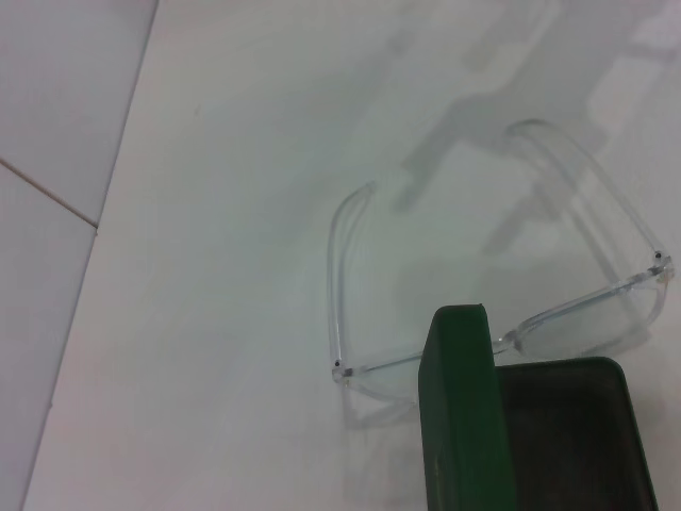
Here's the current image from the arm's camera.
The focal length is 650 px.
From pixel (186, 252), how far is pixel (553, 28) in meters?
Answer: 0.268
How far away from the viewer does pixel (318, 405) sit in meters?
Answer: 0.335
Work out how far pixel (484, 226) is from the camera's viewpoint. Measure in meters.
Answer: 0.338
